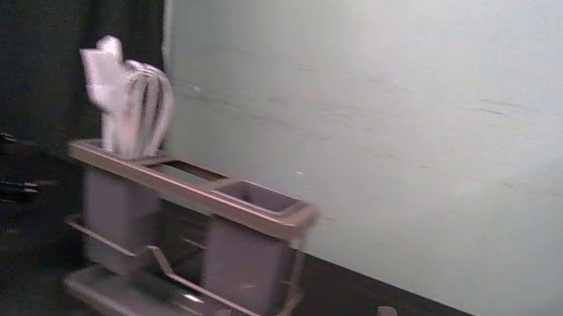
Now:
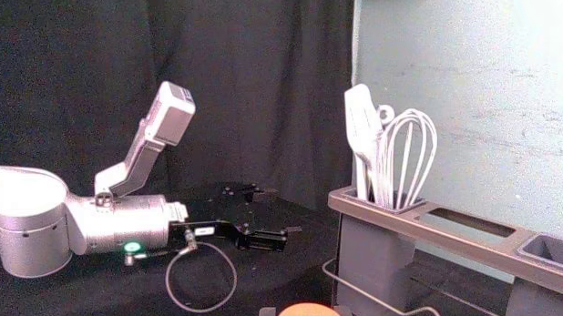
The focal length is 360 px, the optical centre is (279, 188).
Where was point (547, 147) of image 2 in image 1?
[319, 132]
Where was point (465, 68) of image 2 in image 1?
[263, 55]
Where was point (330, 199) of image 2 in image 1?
[71, 148]
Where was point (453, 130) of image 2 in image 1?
[252, 111]
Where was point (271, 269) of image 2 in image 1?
[34, 231]
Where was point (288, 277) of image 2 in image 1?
[52, 238]
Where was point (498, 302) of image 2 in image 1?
hidden
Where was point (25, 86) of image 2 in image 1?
out of view
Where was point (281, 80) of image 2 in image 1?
[82, 36]
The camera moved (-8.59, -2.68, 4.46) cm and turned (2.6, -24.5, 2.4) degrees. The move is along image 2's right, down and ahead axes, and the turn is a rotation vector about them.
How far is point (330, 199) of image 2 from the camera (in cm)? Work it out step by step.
Same point in image 1: (71, 148)
Lens distortion: small
Corrected for the turn = (71, 148) rotated by (-2.6, 24.5, -2.4) degrees = (244, 173)
Parallax in x = 244 - 330 = -86 px
Pixels from centre = 244 - 279 = -35 px
Depth = (focal length · move right - pixels from centre · move ahead) / parallax = (360 · (-8.59) - (-35) · 4.46) / (-86) = (-3092.4 - (-156.1)) / (-86) = -2936.3 / (-86) = 34.1 cm
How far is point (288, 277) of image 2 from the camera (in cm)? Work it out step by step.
Same point in image 1: (52, 238)
Lens distortion: small
Corrected for the turn = (52, 238) rotated by (-2.6, 24.5, -2.4) degrees = (231, 252)
Parallax in x = 231 - 288 = -57 px
Pixels from centre = 231 - 279 = -48 px
Depth = (focal length · move right - pixels from centre · move ahead) / parallax = (360 · (-8.59) - (-48) · 4.46) / (-57) = (-3092.4 - (-214.08)) / (-57) = -2878.32 / (-57) = 50.5 cm
